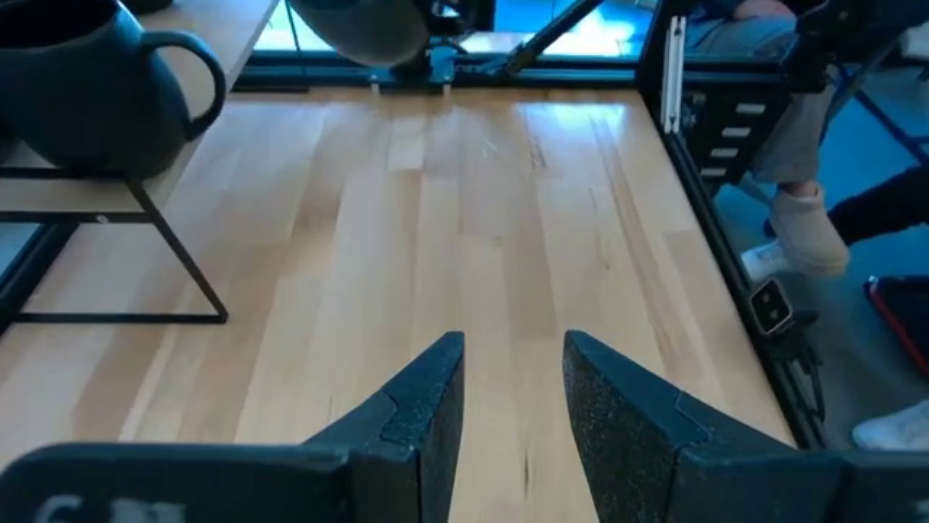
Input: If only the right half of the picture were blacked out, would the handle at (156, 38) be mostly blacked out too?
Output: no
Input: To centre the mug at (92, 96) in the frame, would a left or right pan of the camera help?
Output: left
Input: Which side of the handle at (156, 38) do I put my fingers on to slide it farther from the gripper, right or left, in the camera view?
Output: right
